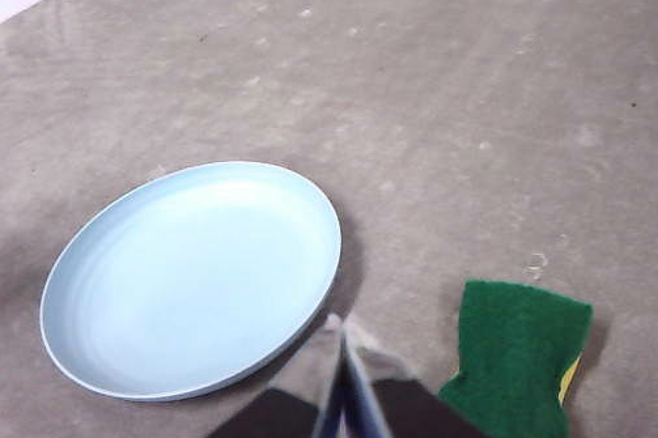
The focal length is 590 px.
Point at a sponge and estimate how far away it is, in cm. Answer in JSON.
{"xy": [521, 332], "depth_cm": 30.3}
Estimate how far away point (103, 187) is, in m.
0.512
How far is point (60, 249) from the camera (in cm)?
46.4
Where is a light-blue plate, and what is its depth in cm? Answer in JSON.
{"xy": [198, 275], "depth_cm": 41.2}
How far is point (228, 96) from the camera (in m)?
0.587
